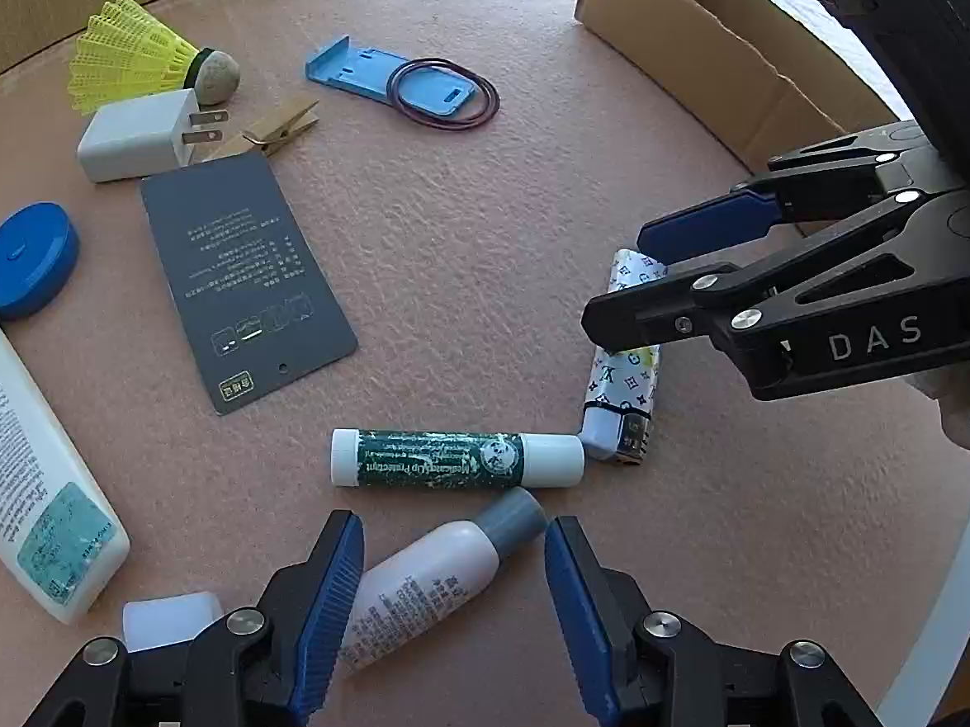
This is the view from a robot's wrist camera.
Query: What's the camera depth reading for the grey cap @ 513,523?
Result: about 12.9 cm
Query: What width must the gripper clear to close on the grey cap @ 513,523?
Result: about 1.6 cm
Query: How far is the blue round tin @ 27,258 away from the pink felt table @ 535,225?
Result: about 19.7 cm
Query: Where along the depth axis is the pink felt table @ 535,225, counting from the camera?
Result: about 18.7 cm
